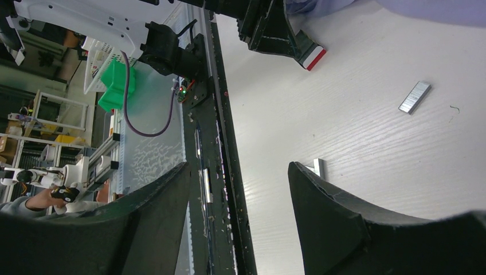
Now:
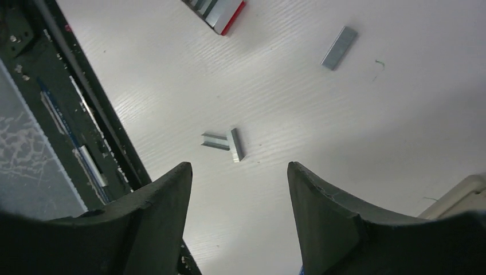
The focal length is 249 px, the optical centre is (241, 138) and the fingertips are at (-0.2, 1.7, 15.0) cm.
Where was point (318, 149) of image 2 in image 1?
[395, 181]
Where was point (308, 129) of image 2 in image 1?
[387, 162]
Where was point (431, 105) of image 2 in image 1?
out of view
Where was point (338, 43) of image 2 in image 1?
[413, 93]
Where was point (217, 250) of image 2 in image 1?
out of view
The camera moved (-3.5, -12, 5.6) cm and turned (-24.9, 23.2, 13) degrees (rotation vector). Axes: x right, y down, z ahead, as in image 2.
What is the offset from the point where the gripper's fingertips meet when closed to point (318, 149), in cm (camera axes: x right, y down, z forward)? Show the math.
Same point in image 1: (395, 181)
Lens distortion: small
Corrected for the turn = (395, 181) rotated by (24.9, -23.2, -13) degrees = (275, 50)
Parallax in y = 50 - 149 = -99 px
Pixels from centre = 50 - 138 = -88 px
Depth = (focal length × move down - pixels from centre × move ahead) / parallax = (249 × (-12) - (-88) × 5.6) / (-99) = (-2988 - (-492.8)) / (-99) = -2495.2 / (-99) = 25.2 cm
Right of the camera = (x - centre x) × depth / focal length = (318 - 241) × 25.2 / 249 = 7.8 cm
Down from the camera = (y - centre y) × depth / focal length = (149 - 138) × 25.2 / 249 = 1.1 cm
From the fingertips = (right, down, depth) - fingertips = (7.8, 1.1, 25.2) - (-0.2, 1.7, 15.0) = (8.0, -0.6, 10.2) cm
Between the fingers? no
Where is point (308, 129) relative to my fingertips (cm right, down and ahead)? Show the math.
Same point in image 1: (387, 162)
Lens distortion: small
Corrected for the turn = (387, 162) rotated by (24.9, -23.2, -13) degrees = (267, 33)
Parallax in y = 33 - 129 = -96 px
Pixels from centre = 33 - 138 = -105 px
Depth = (focal length × move down - pixels from centre × move ahead) / parallax = (249 × (-12) - (-105) × 5.6) / (-96) = (-2988 - (-588)) / (-96) = -2400 / (-96) = 25.0 cm
Right of the camera = (x - centre x) × depth / focal length = (308 - 241) × 25.0 / 249 = 6.7 cm
Down from the camera = (y - centre y) × depth / focal length = (129 - 138) × 25.0 / 249 = -0.9 cm
From the fingertips = (right, down, depth) - fingertips = (6.7, -0.9, 25.0) - (-0.2, 1.7, 15.0) = (6.9, -2.6, 10.0) cm
Between the fingers? no
